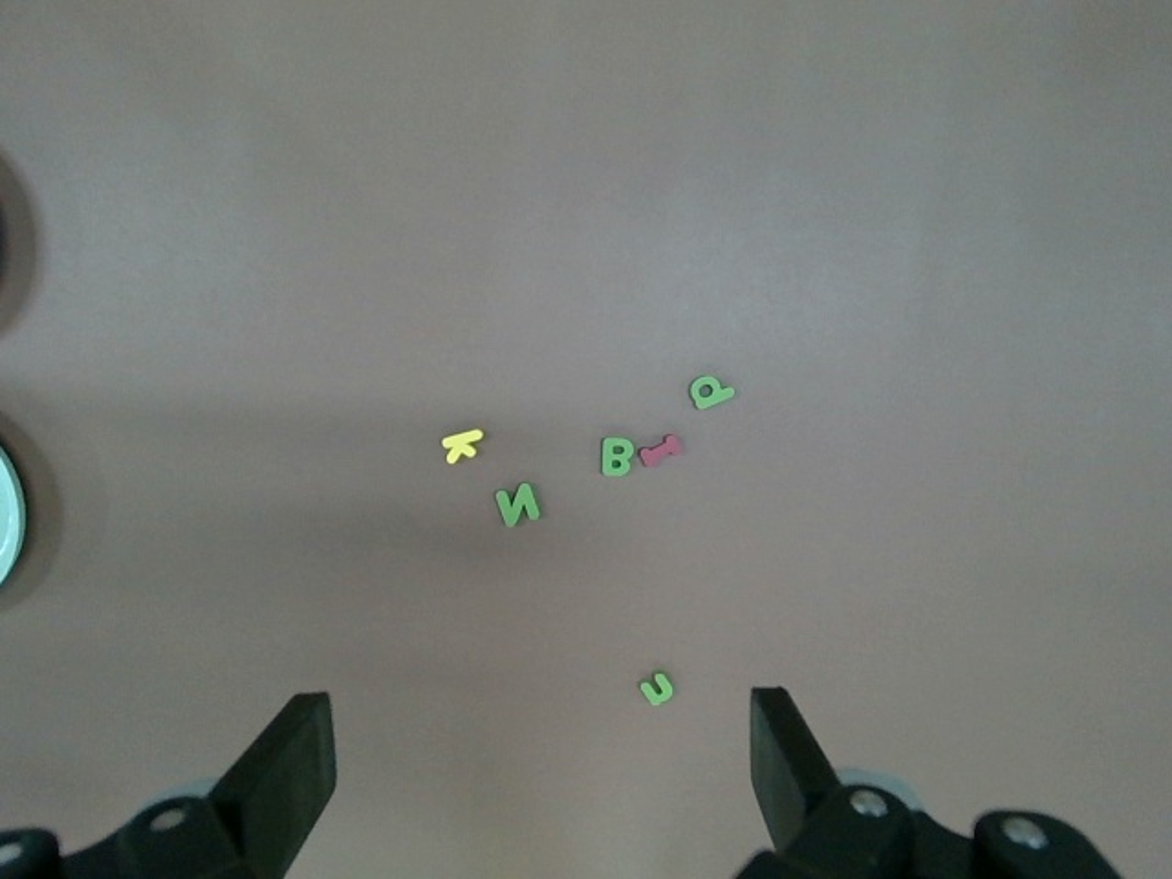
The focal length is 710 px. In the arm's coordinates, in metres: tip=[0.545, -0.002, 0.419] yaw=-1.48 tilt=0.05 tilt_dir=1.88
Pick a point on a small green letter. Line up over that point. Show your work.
Small green letter: at (616, 447)
Going straight down, the gripper lands at: (594, 450)
Gap right in the image ≈ 0.017 m
Gap up in the image ≈ 0.002 m
Image right, in the arm's axes = (cos(yaw), sin(yaw)) = (cos(-1.48), sin(-1.48)) = (0.091, -0.996)
Image up, in the arm's axes = (-sin(yaw), cos(yaw)) = (0.996, 0.091)
Move = gap right × image right + gap up × image up = 0.017 × (0.091, -0.996) + 0.002 × (0.996, 0.091) = (0.004, -0.017) m
Target = tip + move = (0.545, -0.002) + (0.004, -0.017) = (0.549, -0.019) m
Distance to move = √(0.004² + (-0.017)²) = 0.017 m
Lined up before moving (within 0.02 m)? 0.017 < 0.02, so yes
